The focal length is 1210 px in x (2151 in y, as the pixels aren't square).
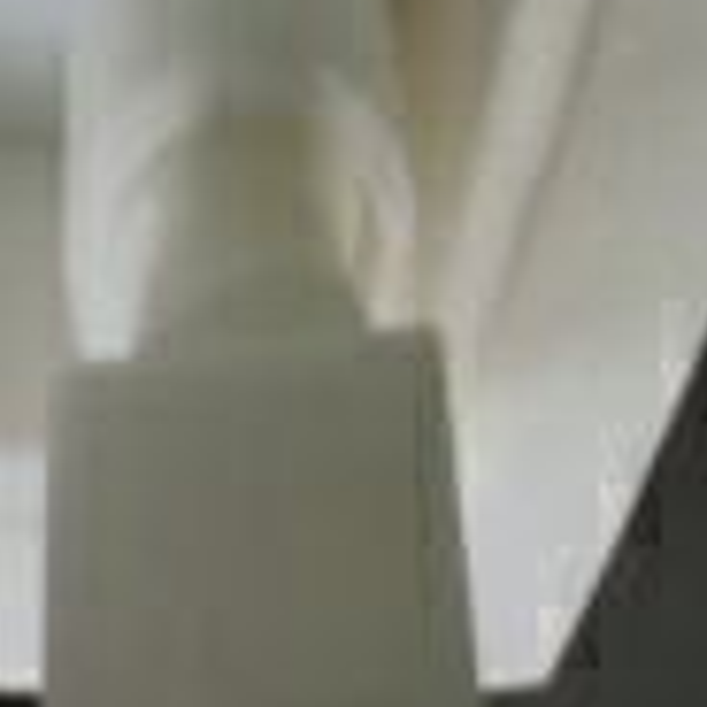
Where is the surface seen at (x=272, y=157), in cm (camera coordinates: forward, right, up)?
(9.0, -0.6, 0.8)

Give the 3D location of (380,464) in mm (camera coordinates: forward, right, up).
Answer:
(79, 2, -4)

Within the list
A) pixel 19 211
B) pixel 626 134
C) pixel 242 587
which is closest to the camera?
pixel 242 587

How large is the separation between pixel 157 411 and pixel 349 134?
0.026 m

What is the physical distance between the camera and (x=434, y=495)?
3.12 inches

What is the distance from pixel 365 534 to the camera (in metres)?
0.078

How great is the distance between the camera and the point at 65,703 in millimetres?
76

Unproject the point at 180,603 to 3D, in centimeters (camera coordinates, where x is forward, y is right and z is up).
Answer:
(7.7, -1.1, -0.9)

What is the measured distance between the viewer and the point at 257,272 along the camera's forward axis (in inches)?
3.25

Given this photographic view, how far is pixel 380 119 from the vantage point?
0.334 feet

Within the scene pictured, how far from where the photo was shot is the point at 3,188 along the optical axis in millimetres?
134

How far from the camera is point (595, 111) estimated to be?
0.363 ft

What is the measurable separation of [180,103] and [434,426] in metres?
0.028

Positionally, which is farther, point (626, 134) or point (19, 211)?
point (19, 211)

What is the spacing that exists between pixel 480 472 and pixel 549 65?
0.034 metres

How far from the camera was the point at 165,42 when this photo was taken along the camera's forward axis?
0.331 ft

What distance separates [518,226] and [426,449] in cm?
4.0

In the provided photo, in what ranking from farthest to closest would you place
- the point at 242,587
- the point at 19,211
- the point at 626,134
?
the point at 19,211 > the point at 626,134 > the point at 242,587

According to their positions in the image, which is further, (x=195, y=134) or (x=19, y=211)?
(x=19, y=211)

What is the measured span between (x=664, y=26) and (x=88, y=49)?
0.166 ft

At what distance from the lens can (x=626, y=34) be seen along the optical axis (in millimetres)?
107

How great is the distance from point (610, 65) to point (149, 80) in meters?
0.040
